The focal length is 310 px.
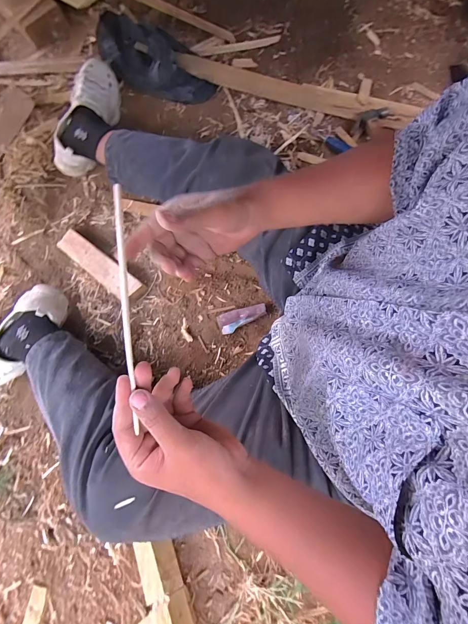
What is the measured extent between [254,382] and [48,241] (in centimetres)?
64.2

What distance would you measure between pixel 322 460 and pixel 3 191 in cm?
95.1

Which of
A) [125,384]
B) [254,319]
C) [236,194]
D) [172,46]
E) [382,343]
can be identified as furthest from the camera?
[172,46]

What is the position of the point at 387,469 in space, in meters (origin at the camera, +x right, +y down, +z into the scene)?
(0.115, 0.117, 0.235)

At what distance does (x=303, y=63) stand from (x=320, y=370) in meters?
0.873

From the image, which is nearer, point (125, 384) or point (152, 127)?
point (125, 384)

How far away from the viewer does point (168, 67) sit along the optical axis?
2.543 ft

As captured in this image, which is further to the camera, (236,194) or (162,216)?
(236,194)

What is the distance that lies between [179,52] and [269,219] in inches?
29.07

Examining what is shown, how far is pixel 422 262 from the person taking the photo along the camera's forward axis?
270 millimetres

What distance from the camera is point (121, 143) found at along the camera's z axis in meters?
0.659

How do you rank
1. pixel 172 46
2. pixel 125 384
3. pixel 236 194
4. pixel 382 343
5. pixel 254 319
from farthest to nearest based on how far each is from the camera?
pixel 172 46, pixel 254 319, pixel 236 194, pixel 125 384, pixel 382 343

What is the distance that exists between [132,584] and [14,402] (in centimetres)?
48.8

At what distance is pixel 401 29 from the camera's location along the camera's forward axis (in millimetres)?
801

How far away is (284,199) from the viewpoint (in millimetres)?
339

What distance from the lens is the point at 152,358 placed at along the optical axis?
2.226 feet

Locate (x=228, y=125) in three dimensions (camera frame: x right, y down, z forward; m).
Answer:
(-0.013, -0.488, 0.778)

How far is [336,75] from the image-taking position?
2.536ft

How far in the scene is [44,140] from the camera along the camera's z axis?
0.804 meters

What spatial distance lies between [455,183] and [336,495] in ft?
1.235

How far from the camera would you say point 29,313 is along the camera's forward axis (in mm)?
668

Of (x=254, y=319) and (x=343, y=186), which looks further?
(x=254, y=319)

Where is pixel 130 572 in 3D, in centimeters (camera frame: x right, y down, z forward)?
(-18.4, 46.3, 59.1)
